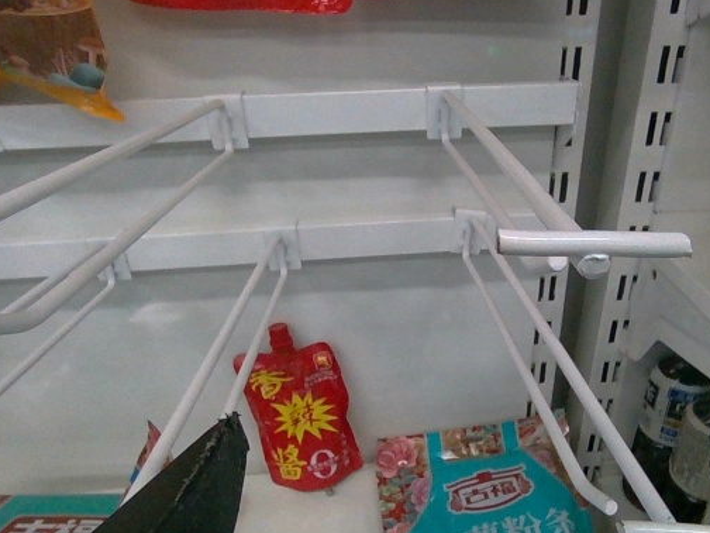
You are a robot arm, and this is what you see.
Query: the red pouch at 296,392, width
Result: around 0.089 metres
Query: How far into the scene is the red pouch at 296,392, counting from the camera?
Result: around 0.527 metres
